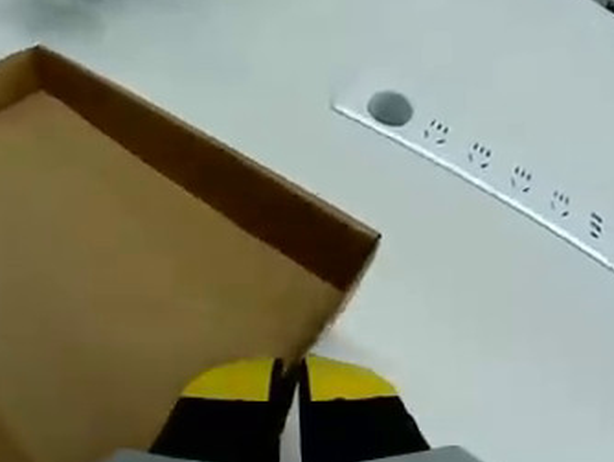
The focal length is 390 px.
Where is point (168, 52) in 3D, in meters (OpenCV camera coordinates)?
(-0.142, -0.181, 0.348)

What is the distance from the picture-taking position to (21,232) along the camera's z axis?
0.169m

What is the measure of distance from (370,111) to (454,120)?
7.7 cm

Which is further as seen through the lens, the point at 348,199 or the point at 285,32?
the point at 285,32

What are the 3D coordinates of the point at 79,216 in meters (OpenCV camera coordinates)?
(-0.122, -0.005, 0.183)

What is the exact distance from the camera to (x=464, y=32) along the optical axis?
0.385m

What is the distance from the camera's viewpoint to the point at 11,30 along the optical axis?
388mm

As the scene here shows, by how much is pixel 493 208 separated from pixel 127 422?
0.273 metres

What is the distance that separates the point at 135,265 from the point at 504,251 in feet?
0.791

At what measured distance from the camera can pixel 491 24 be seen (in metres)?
0.401

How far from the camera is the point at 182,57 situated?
1.126 ft

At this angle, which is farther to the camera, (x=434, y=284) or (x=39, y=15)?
(x=39, y=15)

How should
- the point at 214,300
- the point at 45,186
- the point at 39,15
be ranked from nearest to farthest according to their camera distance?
the point at 214,300 < the point at 45,186 < the point at 39,15

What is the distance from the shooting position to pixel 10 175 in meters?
0.190

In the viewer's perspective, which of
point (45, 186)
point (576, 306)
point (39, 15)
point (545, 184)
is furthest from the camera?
point (39, 15)

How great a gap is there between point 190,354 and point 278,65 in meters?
0.281

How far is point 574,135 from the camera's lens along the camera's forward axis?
31.7 cm

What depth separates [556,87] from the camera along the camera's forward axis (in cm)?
35.1

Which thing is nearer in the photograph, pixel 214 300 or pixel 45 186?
pixel 214 300

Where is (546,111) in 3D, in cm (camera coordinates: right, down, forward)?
(25.0, -11.5, 33.0)

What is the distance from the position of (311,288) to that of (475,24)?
0.410 metres

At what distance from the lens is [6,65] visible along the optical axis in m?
0.212

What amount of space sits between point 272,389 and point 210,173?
0.118 meters
